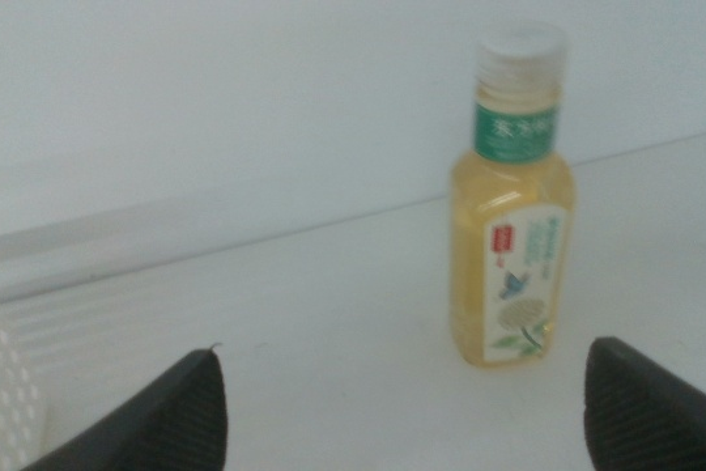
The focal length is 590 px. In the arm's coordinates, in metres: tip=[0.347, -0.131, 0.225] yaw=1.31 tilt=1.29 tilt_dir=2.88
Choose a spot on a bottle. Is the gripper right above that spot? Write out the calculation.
Bottle: at (511, 183)
Spot straight below the gripper: below the image
Error right in the image: about 0.059 m
Error up in the image: about 0.175 m
Image right, in the arm's axes = (cos(yaw), sin(yaw)) = (cos(1.31), sin(1.31)) = (0.258, 0.966)
Image up, in the arm's axes = (-sin(yaw), cos(yaw)) = (-0.966, 0.258)
Move = error right * image right + error up * image up = 0.059 * (0.258, 0.966) + 0.175 * (-0.966, 0.258) = (-0.154, 0.102) m
Target = tip + move = (0.347, -0.131) + (-0.154, 0.102) = (0.193, -0.029) m
Length of the move = sqrt((-0.154)^2 + 0.102^2) = 0.185 m
Lined up (within 0.02 m)? 0.185 >= 0.02, so no
